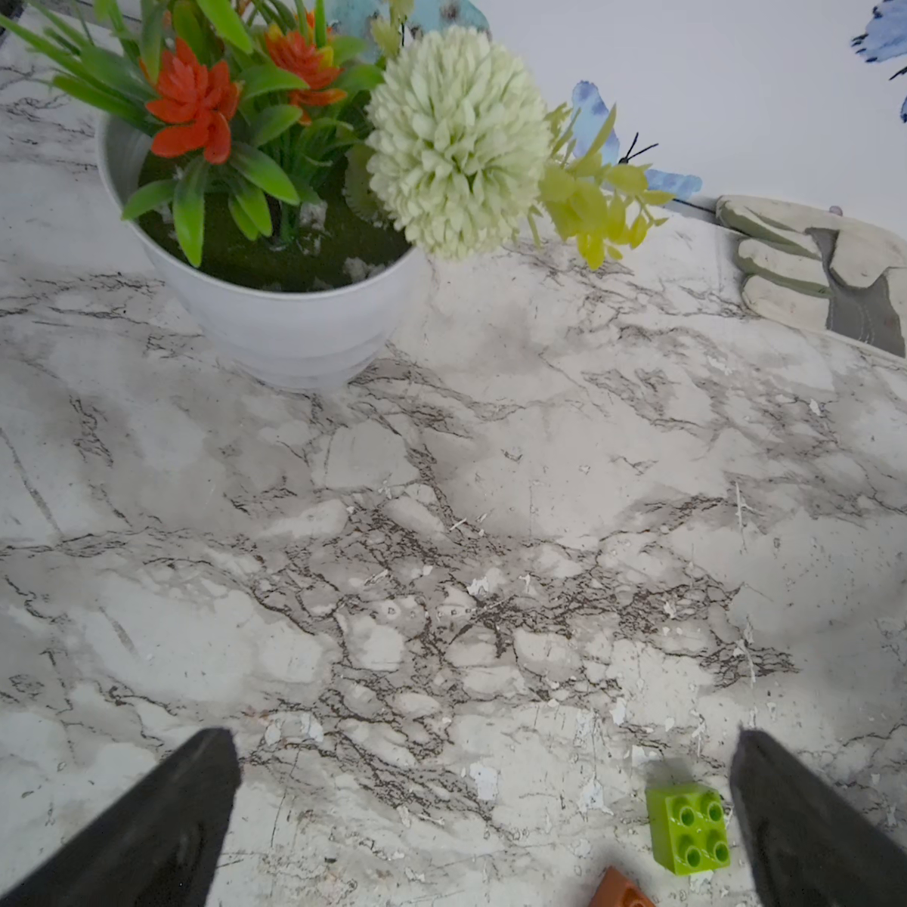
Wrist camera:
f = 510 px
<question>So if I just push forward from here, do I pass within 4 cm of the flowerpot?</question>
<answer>No</answer>
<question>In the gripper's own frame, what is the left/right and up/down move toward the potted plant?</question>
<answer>Left: 9 cm / up: 6 cm</answer>
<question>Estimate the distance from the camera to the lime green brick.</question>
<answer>26 cm</answer>
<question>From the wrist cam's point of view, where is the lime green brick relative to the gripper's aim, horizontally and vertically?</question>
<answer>Right: 11 cm / down: 17 cm</answer>
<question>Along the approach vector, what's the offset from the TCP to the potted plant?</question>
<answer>17 cm</answer>
